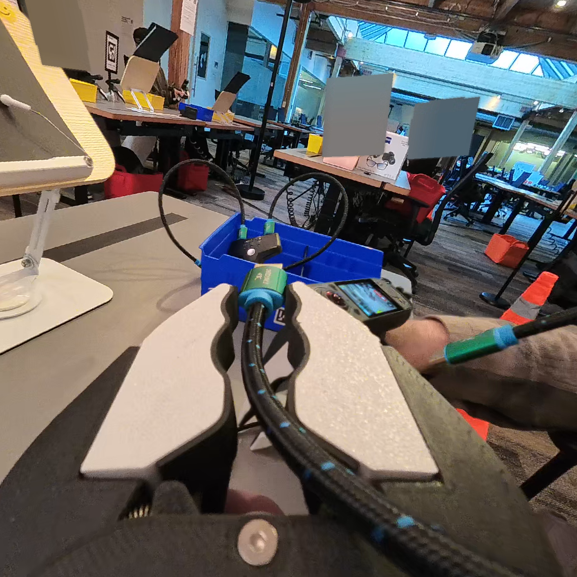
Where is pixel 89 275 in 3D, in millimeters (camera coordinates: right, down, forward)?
(-314, -17, 491)

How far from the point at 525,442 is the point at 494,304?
1.678m

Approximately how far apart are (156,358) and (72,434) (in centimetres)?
2.7

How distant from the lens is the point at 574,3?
16.642ft

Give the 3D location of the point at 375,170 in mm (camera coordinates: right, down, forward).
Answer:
(493, -681, 2067)

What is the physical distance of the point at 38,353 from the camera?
33.2 centimetres

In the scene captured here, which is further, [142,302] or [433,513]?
[142,302]

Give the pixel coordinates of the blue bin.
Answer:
[297,261]

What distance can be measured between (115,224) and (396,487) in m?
0.753

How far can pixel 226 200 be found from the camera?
3685mm

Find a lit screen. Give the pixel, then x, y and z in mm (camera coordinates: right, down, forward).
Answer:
(364, 297), at (52, 8, 242)

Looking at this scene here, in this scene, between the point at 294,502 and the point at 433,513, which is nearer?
the point at 433,513

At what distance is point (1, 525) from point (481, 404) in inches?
15.78

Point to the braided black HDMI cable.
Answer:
(276,401)

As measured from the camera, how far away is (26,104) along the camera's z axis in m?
0.363

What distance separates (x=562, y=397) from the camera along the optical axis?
0.333 metres

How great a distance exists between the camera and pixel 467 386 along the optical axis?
33.4cm

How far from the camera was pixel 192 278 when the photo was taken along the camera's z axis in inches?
22.41

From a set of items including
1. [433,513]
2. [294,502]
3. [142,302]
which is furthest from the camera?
[142,302]

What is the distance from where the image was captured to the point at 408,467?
0.205 ft
